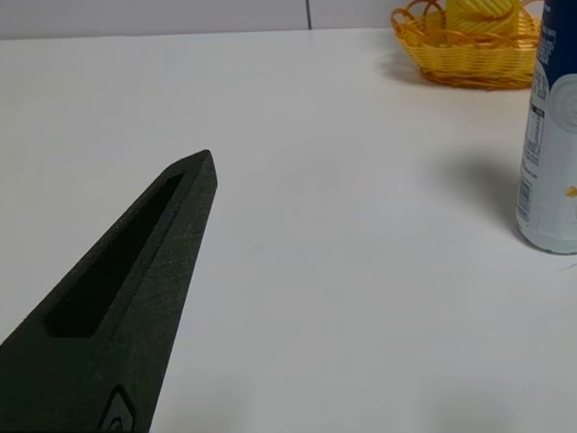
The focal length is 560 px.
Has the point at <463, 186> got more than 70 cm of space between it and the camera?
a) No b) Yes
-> a
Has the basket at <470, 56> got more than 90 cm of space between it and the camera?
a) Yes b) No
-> b
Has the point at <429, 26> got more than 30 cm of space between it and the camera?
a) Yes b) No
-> a
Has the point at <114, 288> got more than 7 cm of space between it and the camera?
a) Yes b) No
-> a
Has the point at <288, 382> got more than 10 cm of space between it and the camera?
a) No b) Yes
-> b
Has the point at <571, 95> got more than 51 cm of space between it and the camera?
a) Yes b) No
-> b
